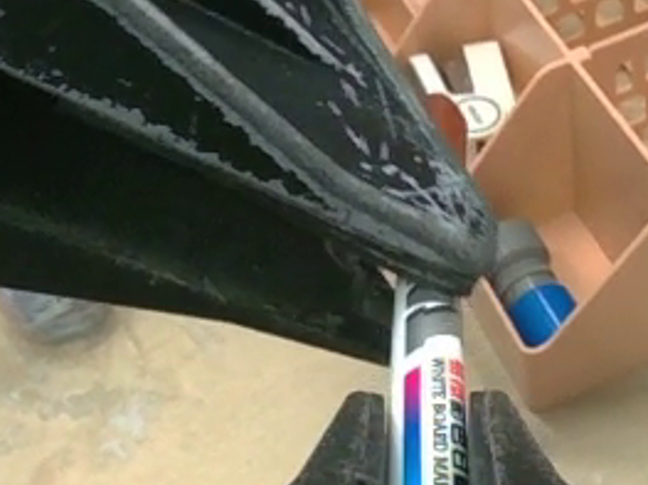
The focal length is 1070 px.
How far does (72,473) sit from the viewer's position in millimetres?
432

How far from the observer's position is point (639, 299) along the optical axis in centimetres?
36.6

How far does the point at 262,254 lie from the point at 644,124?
30.2cm

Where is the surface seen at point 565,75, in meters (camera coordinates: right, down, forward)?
(0.090, -0.062, 0.394)

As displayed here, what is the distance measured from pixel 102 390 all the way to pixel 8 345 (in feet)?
0.178

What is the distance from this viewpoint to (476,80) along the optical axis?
0.450m

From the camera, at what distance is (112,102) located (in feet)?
0.449

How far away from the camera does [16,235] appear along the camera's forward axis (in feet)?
0.530

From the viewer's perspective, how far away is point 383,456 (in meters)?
0.119

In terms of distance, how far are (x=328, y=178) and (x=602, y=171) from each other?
27.8cm

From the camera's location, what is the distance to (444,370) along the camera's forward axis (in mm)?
139

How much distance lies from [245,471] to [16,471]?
3.76 inches

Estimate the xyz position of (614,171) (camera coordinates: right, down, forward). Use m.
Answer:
(0.108, -0.026, 0.389)

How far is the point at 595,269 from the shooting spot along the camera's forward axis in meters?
0.431

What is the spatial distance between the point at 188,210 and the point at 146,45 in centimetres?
4.1

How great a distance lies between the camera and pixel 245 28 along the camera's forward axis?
151 mm

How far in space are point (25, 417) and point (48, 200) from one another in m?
0.315

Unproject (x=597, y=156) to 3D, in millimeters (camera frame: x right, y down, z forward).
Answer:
(104, -32, 399)
